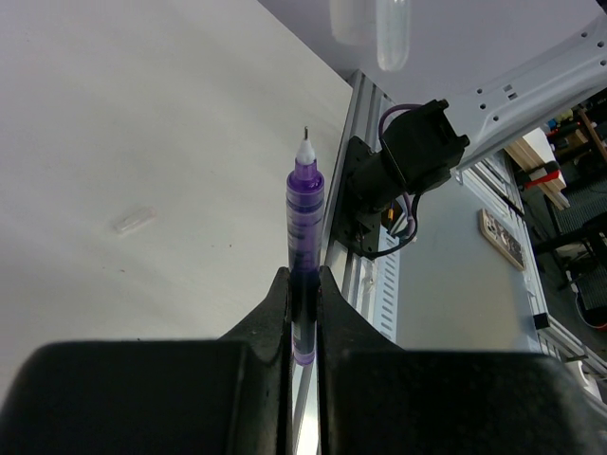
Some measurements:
Of the point at column 394, row 171 and the table near column 141, row 113, the one nearer the lens is the table near column 141, row 113.
Of the point at column 157, row 202 and the point at column 589, row 269, the one nearer the lens is the point at column 157, row 202.
Of the point at column 199, row 172 and the point at column 227, row 427, the one nearer the lens is the point at column 227, row 427.
Of the point at column 175, row 117 and the point at column 261, row 88, the one nearer the lens is the point at column 175, row 117.
